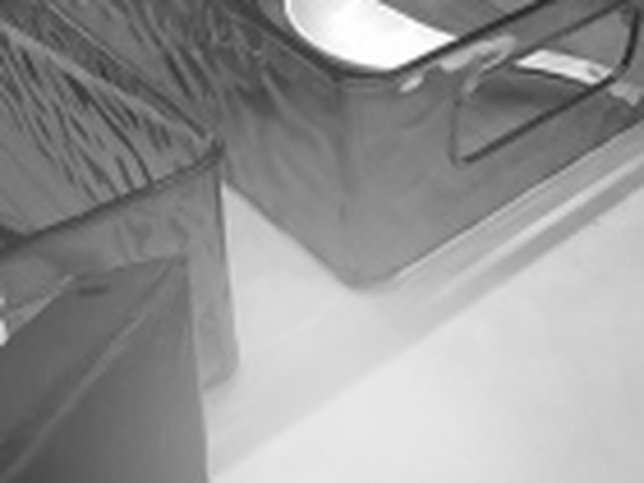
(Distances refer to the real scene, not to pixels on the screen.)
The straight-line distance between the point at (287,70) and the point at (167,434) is 191mm.
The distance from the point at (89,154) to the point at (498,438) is 147mm.
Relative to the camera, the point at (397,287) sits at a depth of 303mm.
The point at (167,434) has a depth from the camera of 90mm.
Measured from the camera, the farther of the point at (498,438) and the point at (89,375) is the point at (498,438).
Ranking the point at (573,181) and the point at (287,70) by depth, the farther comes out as the point at (573,181).
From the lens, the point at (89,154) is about 310mm away.
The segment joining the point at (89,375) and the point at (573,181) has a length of 279mm.
